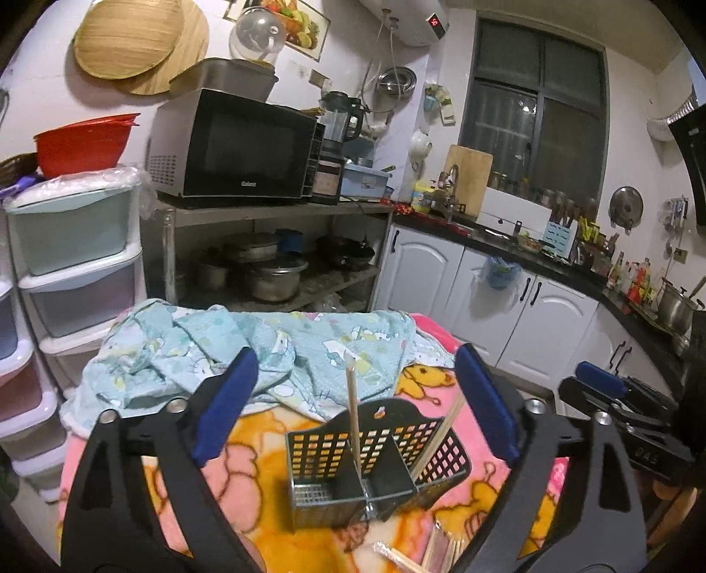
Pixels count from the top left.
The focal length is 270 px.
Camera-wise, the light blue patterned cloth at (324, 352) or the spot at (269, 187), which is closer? the light blue patterned cloth at (324, 352)
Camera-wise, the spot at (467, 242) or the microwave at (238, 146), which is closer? the microwave at (238, 146)
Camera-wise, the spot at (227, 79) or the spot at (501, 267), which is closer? the spot at (227, 79)
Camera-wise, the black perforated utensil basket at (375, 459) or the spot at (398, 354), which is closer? the black perforated utensil basket at (375, 459)
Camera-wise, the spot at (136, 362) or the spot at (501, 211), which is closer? the spot at (136, 362)
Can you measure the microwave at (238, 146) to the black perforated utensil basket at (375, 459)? about 68.5 cm
